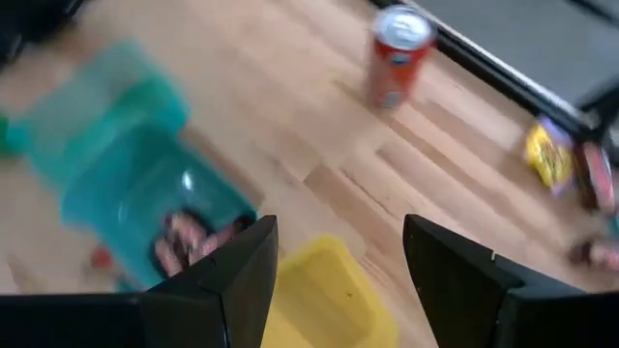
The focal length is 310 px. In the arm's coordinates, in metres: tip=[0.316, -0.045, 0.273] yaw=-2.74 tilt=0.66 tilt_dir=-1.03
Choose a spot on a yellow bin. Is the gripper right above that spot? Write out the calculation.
Yellow bin: at (327, 312)
Spot straight below the gripper: (349, 257)
Error right in the picture: about -0.027 m
Error up in the picture: about -0.064 m
Picture right, in the arm's axes = (cos(yaw), sin(yaw)) = (cos(-2.74), sin(-2.74)) = (-0.920, -0.391)
Picture up, in the arm's axes = (-sin(yaw), cos(yaw)) = (0.391, -0.920)
Move = error right * picture right + error up * picture up = -0.027 * (-0.920, -0.391) + (-0.064) * (0.391, -0.920) = (0.000, 0.069) m
New position = tip + move = (0.316, -0.045) + (0.000, 0.069) = (0.316, 0.024) m
Length of the move = sqrt(0.000^2 + 0.069^2) = 0.069 m
Lined up (within 0.02 m)? 0.069 >= 0.02, so no
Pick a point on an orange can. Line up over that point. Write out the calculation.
Orange can: at (404, 32)
Spot straight below the gripper: (349, 257)
Error right in the picture: about 0.064 m
Error up in the picture: about 0.218 m
Picture right, in the arm's axes = (cos(yaw), sin(yaw)) = (cos(-2.74), sin(-2.74)) = (-0.920, -0.391)
Picture up, in the arm's axes = (-sin(yaw), cos(yaw)) = (0.391, -0.920)
Move = error right * picture right + error up * picture up = 0.064 * (-0.920, -0.391) + 0.218 * (0.391, -0.920) = (0.026, -0.226) m
New position = tip + move = (0.316, -0.045) + (0.026, -0.226) = (0.342, -0.271) m
Length of the move = sqrt(0.026^2 + (-0.226)^2) = 0.227 m
Lined up before the move (within 0.02 m)? 0.227 >= 0.02, so no
